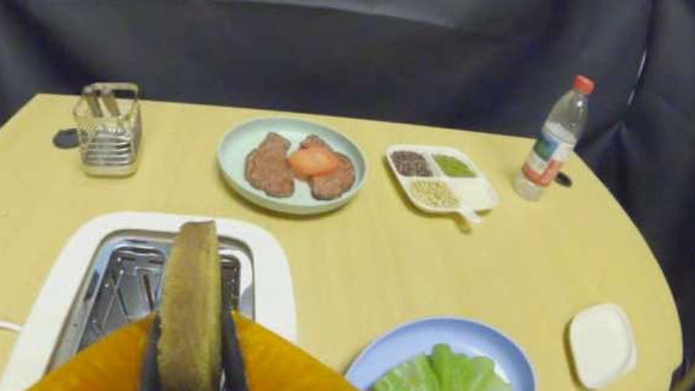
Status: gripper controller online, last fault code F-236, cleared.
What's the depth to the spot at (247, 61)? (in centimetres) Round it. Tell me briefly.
65 centimetres, roughly.
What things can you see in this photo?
There is a wire basket with utensils, a pale green plate with meat and a red slice, a divided dish of beans or grains, a plastic bottle with a red cap, a blue plate with green leaves, a small white dish, a white-rimmed metal appliance and a gripper holding a brown slab.
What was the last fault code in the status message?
The last fault code was F-236.
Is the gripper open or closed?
Closed on a brown item
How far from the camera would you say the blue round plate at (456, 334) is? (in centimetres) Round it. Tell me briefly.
33 centimetres from the camera.
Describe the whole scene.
A light wooden table with rounded corners stands in front of dark fabric, with food and tableware spread across it. An orange and black gripper reaches in from the bottom, holding a brown slab above a white-rimmed appliance with a metal interior. Plates, a divided dish and a bottle are arranged around the table.
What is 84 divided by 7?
84 divided by 7 is 12.
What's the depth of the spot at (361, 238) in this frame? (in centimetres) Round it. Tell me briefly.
The depth is 44 centimetres.
